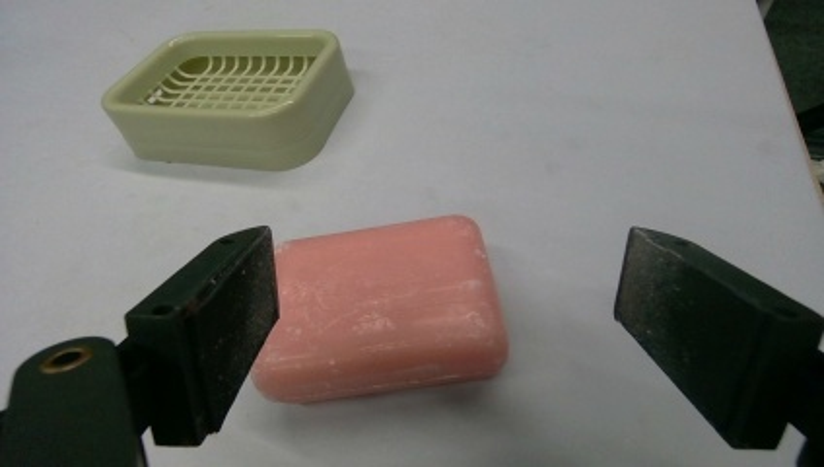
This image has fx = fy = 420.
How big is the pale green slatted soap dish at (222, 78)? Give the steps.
Physical size ≈ 13.0 cm
Edge pixels: (103, 100), (348, 100)
Size in the image = 348 - 103 = 245 px
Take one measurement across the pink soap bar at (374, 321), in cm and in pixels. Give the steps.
Physical size ≈ 5.3 cm
Edge pixels: (361, 230), (384, 390)
Size in the image = √((384 - 361)² + (390 - 230)²) = 162 px
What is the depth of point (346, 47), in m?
0.294
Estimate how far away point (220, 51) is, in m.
0.263
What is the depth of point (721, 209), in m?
0.169
